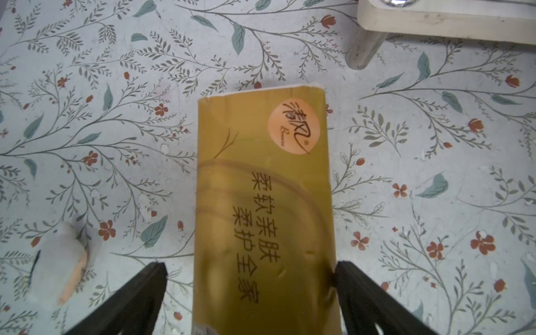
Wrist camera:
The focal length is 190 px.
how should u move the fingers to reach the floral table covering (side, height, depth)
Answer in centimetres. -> 17.1 centimetres left, then 8.4 centimetres up, then 18.2 centimetres forward.
